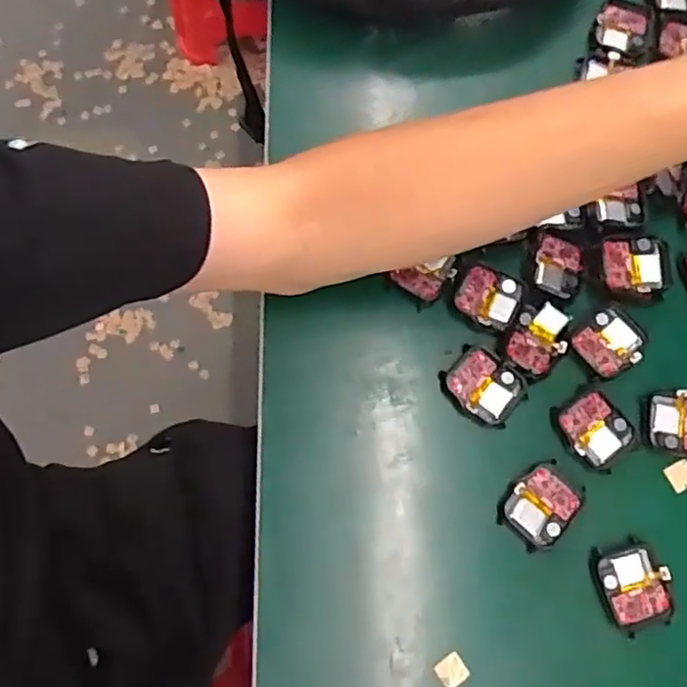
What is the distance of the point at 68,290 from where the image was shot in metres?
0.290

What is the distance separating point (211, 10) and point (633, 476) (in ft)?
3.587

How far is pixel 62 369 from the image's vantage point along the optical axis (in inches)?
44.91

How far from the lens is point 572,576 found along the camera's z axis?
0.380 meters

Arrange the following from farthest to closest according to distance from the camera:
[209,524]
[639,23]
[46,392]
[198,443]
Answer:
[46,392], [198,443], [209,524], [639,23]

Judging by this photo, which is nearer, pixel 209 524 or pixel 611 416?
pixel 611 416

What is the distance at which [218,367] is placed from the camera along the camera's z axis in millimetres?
1162

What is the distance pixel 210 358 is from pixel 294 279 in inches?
32.29

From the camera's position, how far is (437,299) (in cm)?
41.0

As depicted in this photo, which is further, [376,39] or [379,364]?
[376,39]

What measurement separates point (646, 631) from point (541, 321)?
0.182 m

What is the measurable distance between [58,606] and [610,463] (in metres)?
0.404

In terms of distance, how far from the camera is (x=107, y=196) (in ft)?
0.969

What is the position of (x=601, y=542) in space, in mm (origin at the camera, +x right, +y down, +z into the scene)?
(149, 115, 383)

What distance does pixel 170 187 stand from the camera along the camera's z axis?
0.312 m

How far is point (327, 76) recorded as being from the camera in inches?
20.21

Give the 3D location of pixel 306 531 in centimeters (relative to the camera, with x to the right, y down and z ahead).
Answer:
(-2.1, 10.9, 38.2)

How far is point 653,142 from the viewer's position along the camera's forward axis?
314 mm

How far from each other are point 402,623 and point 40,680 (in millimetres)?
288

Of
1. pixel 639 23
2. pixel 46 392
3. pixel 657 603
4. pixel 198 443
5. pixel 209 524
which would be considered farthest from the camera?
pixel 46 392

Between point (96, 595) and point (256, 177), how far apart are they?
35.0cm

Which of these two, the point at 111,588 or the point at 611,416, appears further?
the point at 111,588

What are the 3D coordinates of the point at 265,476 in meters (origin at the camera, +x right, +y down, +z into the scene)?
(-0.046, 0.078, 0.389)
